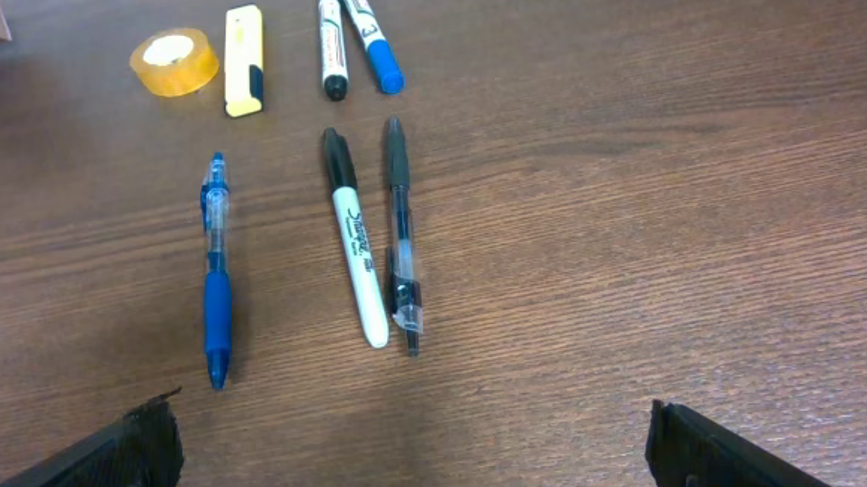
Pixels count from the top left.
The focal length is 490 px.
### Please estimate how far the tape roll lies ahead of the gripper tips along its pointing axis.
272 mm.

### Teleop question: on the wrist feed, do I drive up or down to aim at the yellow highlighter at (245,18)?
Up.

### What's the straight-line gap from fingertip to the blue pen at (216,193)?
212 mm.

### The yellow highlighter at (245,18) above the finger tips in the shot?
Yes.

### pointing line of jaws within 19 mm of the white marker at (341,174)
No.

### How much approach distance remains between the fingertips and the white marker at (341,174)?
178 mm.

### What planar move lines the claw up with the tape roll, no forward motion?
Left by 165 mm, up by 50 mm.

